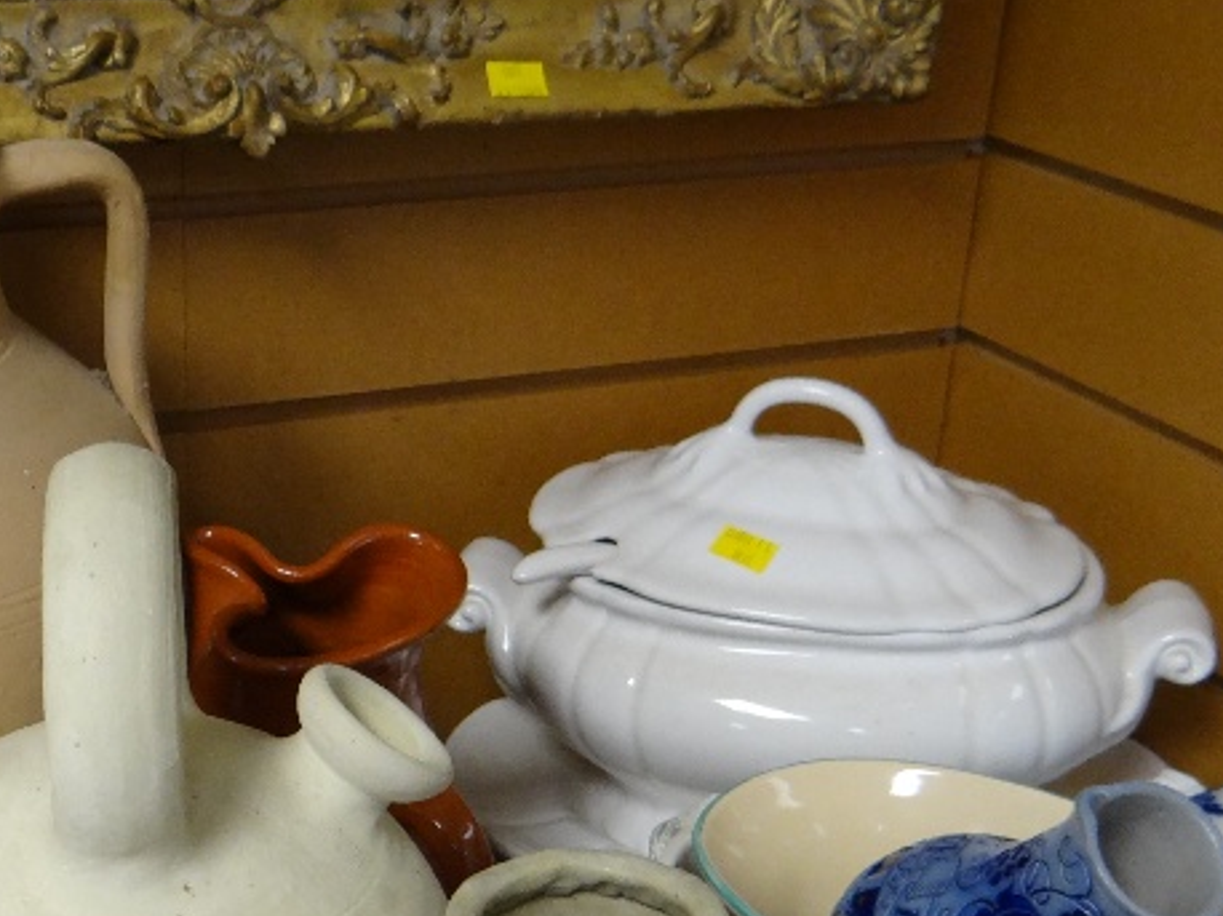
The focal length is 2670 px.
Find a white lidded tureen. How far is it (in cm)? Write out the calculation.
Pixel: (813, 610)
Edge pixels: (471, 588), (1213, 642)
Size in pixels = √((1213 - 471)² + (642 - 588)²) = 744 px
Physical size ≈ 31.3 cm
Depth = focal length · physical size / size in pixels = 2670 · 31.3 / 744 = 112.3 cm
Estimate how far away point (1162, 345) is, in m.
1.277
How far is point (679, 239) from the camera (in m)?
1.322
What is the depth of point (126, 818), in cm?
82.7
